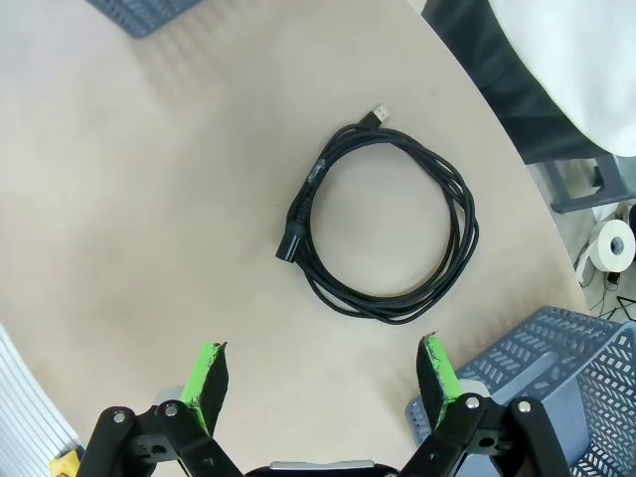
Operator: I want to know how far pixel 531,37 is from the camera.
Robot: roughly 25.2 cm
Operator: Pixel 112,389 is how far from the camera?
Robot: roughly 32.5 cm
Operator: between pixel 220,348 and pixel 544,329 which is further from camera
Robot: pixel 544,329
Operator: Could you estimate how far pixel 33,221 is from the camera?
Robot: roughly 30.6 cm
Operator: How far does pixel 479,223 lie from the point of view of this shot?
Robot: roughly 32.1 cm
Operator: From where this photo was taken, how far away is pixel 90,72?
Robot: roughly 29.5 cm
